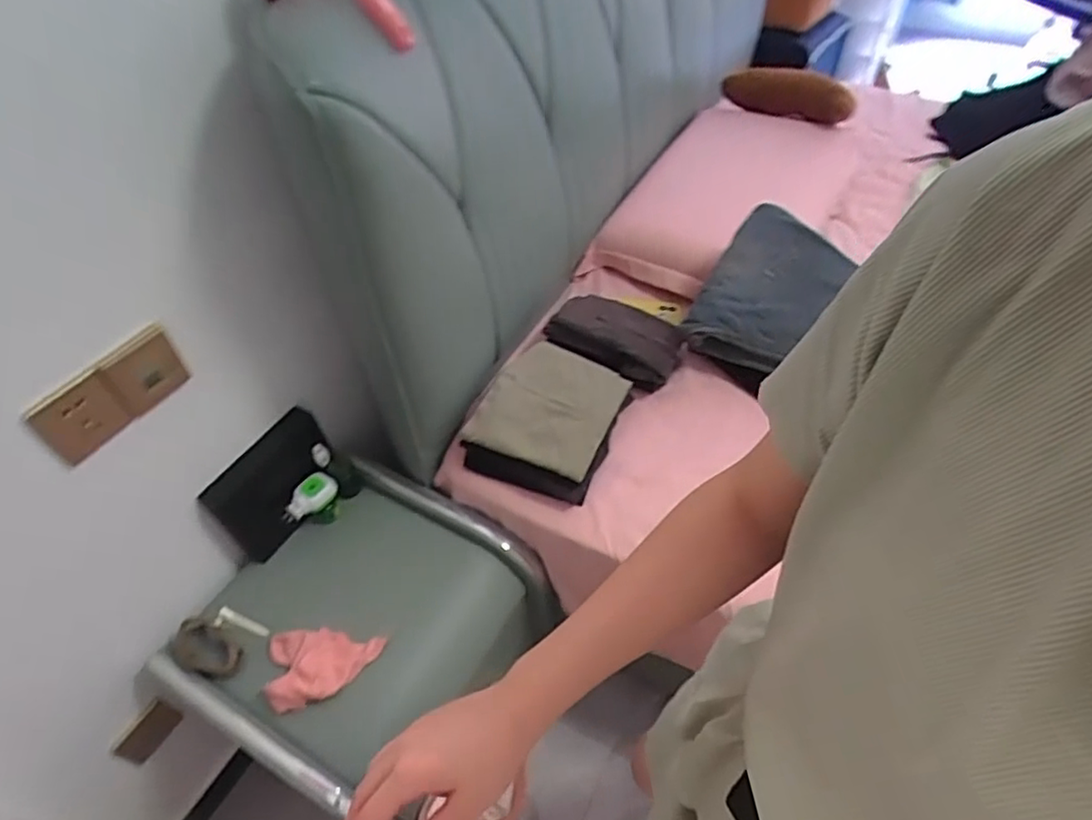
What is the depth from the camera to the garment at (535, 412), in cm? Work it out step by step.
Edges: (490, 384), (603, 441)
Real size across the line of sight ≈ 20.2 cm
Size in pixels = √((603 - 490)² + (441 - 384)²) = 127 px
Focal length ≈ 620 px
Distance from the camera = focal length × real size / size in pixels = 620 × 20.2 / 127 = 98.6 cm
